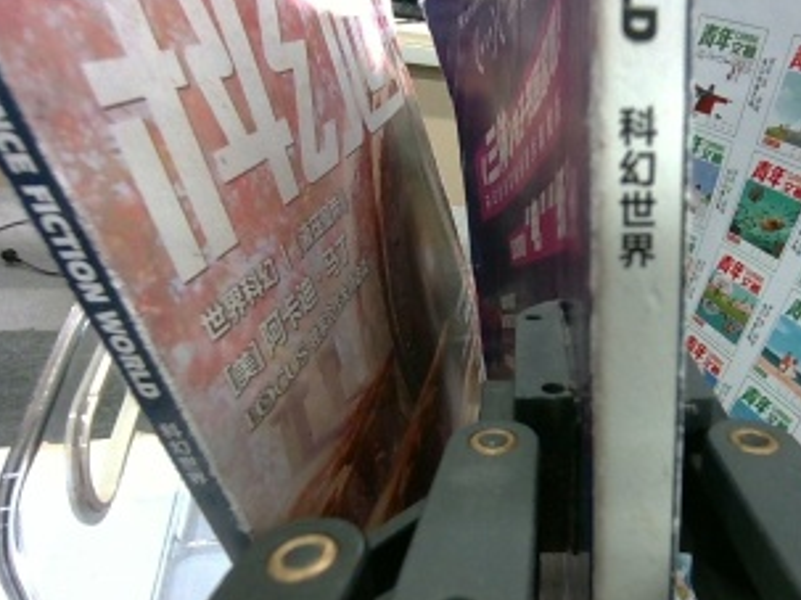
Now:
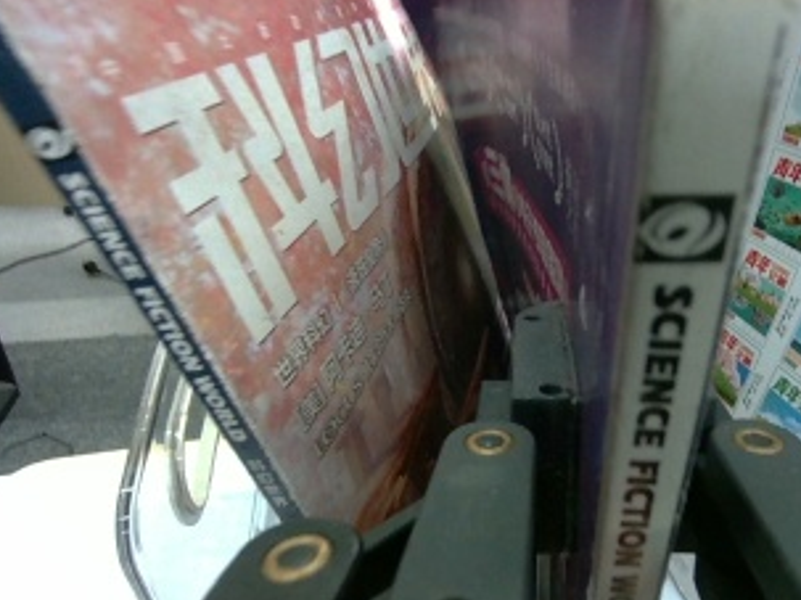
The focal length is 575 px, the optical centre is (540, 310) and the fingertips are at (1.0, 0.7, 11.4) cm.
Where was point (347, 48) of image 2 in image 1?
out of view
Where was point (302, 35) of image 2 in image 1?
out of view
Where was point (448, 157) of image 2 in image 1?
[416, 137]
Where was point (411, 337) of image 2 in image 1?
[366, 313]
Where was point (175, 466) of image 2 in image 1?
[78, 455]
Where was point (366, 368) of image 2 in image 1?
[313, 337]
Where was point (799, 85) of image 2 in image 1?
[783, 87]
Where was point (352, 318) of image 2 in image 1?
[302, 278]
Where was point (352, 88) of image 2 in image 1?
[315, 32]
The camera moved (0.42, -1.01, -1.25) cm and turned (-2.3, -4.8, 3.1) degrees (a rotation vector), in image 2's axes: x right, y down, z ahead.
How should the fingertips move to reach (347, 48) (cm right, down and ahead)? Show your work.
Same point in image 1: out of view, so can't triangulate
Estimated depth ≈ 14.4 cm
Right of the camera = (x − centre x) × depth ÷ focal length = (347 − 540) × 14.4 ÷ 575 = -4.8 cm
Down from the camera = (y − centre y) × depth ÷ focal length = (48 − 310) × 14.4 ÷ 575 = -6.6 cm
Offset = (right, down, depth) − fingertips = (-4.8, -6.6, 14.4) − (1.0, 0.7, 11.4) = (-5.8, -7.3, 3.0) cm
Between the fingers? no
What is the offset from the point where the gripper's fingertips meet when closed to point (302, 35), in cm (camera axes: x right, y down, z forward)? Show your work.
Same point in image 1: out of view, so can't triangulate
Estimated depth ≈ 12.3 cm
Right of the camera = (x − centre x) × depth ÷ focal length = (302 − 540) × 12.3 ÷ 575 = -5.1 cm
Down from the camera = (y − centre y) × depth ÷ focal length = (35 − 310) × 12.3 ÷ 575 = -5.9 cm
Offset = (right, down, depth) − fingertips = (-5.1, -5.9, 12.3) − (1.0, 0.7, 11.4) = (-6.1, -6.6, 0.9) cm
Between the fingers? no
